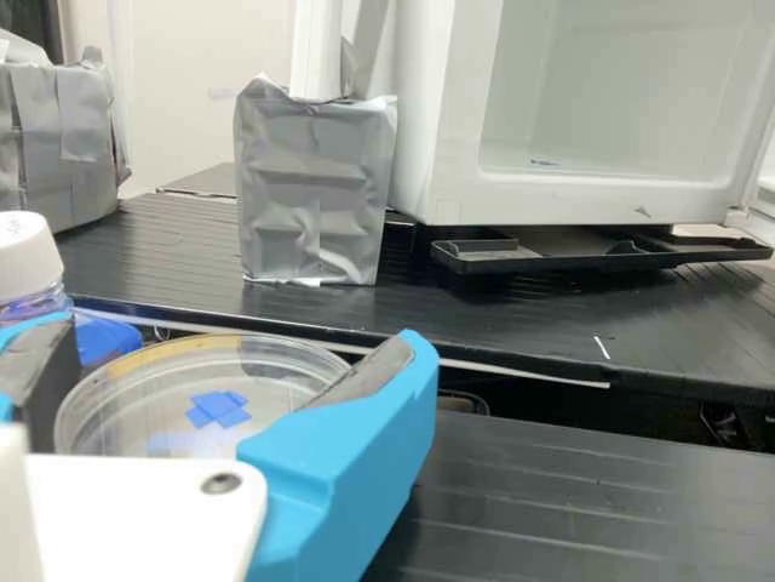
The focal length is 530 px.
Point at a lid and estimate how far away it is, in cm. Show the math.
Pixel: (30, 261)
Edge pixels: (32, 212), (32, 294)
Size in pixels = 294 - 212 = 82 px
Real size ≈ 3.9 cm
Distance from the camera = focal length · real size / size in pixels = 530 · 3.9 / 82 = 25.2 cm
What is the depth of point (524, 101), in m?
0.663
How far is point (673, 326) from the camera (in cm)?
32.9
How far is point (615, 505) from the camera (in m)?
0.175
